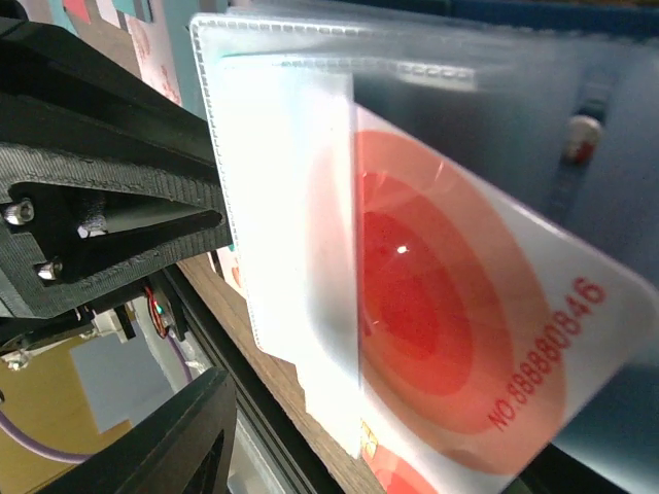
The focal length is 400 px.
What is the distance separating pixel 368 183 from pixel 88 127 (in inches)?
2.87

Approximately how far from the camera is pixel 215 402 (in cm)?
8.4

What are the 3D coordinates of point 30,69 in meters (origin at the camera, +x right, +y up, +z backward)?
(-0.078, 0.047, -0.105)

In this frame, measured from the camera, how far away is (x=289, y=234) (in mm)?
88

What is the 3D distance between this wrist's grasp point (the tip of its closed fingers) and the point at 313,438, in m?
0.138

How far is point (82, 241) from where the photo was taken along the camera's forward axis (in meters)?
0.123

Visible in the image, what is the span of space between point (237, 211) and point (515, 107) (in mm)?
63

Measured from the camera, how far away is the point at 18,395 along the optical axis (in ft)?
11.030

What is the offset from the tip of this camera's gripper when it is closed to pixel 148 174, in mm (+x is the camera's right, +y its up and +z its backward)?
(-46, 52, -4)

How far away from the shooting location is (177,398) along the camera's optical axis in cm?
7.5

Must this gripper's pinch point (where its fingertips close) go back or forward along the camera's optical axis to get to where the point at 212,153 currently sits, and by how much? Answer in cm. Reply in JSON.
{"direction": "forward", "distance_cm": 2.5}

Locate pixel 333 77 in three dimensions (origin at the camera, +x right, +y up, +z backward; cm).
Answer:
(0.1, 2.8, -6.5)

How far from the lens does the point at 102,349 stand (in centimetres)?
376.3

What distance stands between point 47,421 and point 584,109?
4232 mm

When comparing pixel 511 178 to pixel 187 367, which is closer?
pixel 511 178

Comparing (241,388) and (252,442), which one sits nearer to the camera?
(241,388)

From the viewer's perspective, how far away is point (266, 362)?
23.1 centimetres

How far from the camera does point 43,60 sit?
0.342 ft

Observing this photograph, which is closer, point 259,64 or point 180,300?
point 259,64

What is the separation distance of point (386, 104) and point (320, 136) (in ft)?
0.042

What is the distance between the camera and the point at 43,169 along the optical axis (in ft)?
0.292

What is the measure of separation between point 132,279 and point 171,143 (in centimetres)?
4.3

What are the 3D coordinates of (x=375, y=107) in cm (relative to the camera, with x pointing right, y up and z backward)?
(0.8, 2.3, -6.5)

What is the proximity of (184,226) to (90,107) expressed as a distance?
1.64 inches

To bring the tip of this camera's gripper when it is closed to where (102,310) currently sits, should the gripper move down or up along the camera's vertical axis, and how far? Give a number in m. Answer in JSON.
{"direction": "down", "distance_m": 0.030}

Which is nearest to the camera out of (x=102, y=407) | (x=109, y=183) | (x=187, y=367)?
(x=109, y=183)

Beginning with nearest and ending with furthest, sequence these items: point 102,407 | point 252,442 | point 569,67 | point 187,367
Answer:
point 569,67 → point 252,442 → point 187,367 → point 102,407
